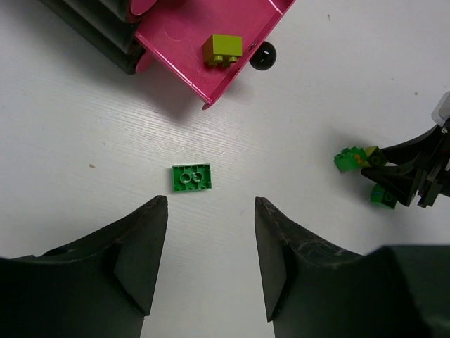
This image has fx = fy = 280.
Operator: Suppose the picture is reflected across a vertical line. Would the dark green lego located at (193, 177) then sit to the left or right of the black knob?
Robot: Right.
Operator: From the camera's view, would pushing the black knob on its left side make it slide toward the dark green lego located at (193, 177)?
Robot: No.
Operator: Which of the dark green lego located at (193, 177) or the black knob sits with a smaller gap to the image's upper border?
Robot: The black knob.
